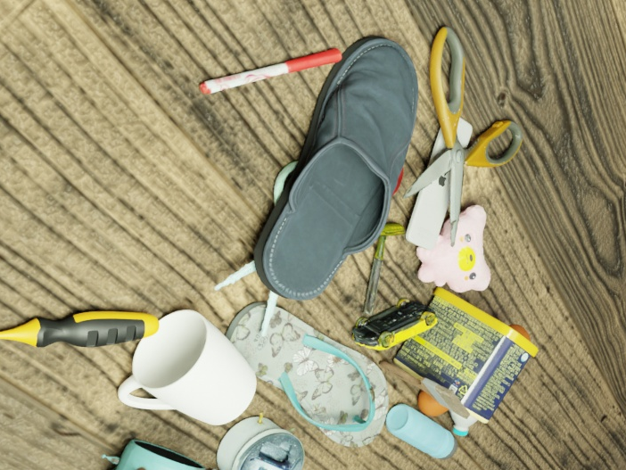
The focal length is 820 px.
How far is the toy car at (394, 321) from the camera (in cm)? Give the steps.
Opposite edges: (355, 343), (429, 308)
Real span across the line of sight ≈ 9.1 cm
Span in pixels = √((429 - 355)² + (343 - 308)²) = 82 px
Distance = focal length · real span / span in pixels = 820 · 9.1 / 82 = 91.0 cm
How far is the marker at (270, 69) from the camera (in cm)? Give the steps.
Opposite edges: (199, 88), (342, 53)
Real span across the line of sight ≈ 12.9 cm
Span in pixels = √((342 - 199)² + (88 - 53)²) = 147 px
Distance = focal length · real span / span in pixels = 820 · 12.9 / 147 = 72.0 cm
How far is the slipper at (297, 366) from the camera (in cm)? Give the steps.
Opposite edges: (235, 314), (383, 428)
Real span across the line of sight ≈ 20.0 cm
Span in pixels = √((383 - 235)² + (428 - 314)²) = 187 px
Distance = focal length · real span / span in pixels = 820 · 20.0 / 187 = 87.7 cm
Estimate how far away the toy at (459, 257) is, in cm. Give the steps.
Opposite edges: (471, 205), (470, 291)
Real span across the line of sight ≈ 9.8 cm
Span in pixels = √((471 - 470)² + (291 - 205)²) = 86 px
Distance = focal length · real span / span in pixels = 820 · 9.8 / 86 = 93.4 cm
